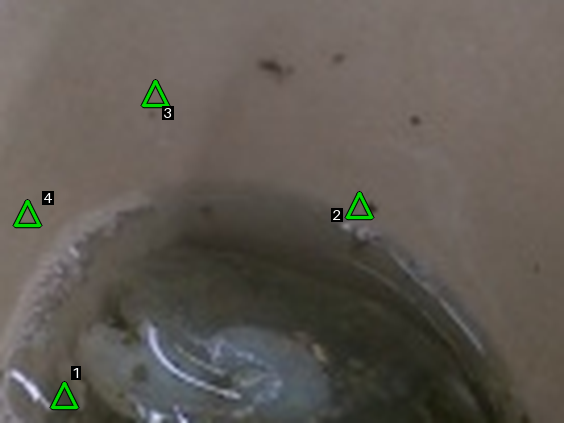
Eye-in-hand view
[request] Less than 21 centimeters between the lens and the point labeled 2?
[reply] yes
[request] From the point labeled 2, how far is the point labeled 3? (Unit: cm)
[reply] ~4 centimeters
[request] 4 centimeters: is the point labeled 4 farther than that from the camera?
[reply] yes
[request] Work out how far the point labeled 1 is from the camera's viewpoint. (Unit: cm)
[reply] 11 centimeters, roughly.
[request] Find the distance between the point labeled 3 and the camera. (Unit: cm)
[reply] That's 11 centimeters.
